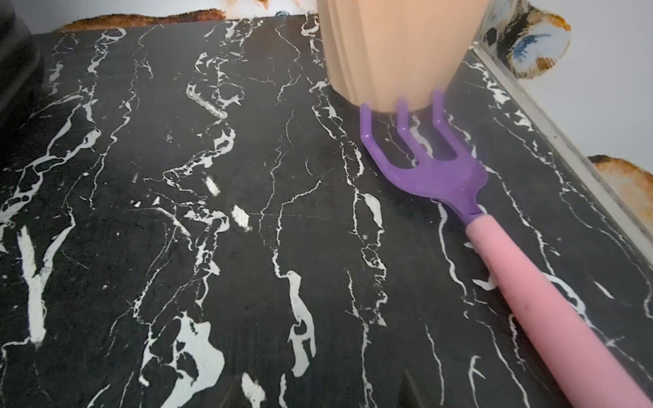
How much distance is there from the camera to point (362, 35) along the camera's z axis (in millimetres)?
213

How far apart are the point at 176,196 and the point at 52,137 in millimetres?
128

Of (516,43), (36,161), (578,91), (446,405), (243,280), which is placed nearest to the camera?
(446,405)

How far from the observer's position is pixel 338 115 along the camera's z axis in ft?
0.87

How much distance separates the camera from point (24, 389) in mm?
143

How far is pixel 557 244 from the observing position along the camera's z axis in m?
0.19

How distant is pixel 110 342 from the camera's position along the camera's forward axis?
0.514 feet

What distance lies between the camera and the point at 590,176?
29.0 cm

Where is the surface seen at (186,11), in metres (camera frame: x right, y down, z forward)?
(-0.177, -0.226, 0.402)

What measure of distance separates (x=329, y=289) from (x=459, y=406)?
3.07 inches

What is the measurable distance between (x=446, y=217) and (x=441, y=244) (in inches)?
0.79

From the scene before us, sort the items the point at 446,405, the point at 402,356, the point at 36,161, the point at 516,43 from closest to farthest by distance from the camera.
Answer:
the point at 446,405 < the point at 402,356 < the point at 36,161 < the point at 516,43

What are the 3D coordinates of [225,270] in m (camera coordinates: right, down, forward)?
(-0.058, 0.036, 0.180)

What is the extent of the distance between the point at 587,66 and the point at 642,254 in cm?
18.7

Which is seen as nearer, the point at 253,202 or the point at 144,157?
the point at 253,202

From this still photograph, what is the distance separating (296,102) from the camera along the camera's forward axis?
27.6 centimetres

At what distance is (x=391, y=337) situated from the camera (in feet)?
0.52

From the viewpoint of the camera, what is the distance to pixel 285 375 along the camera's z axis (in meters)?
0.15

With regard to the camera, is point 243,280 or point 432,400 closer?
point 432,400

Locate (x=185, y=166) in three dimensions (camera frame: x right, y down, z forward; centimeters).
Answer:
(-10.2, -2.5, 23.0)

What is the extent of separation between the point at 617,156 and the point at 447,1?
0.681ft

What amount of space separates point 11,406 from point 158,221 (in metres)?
0.10

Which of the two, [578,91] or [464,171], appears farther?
[578,91]
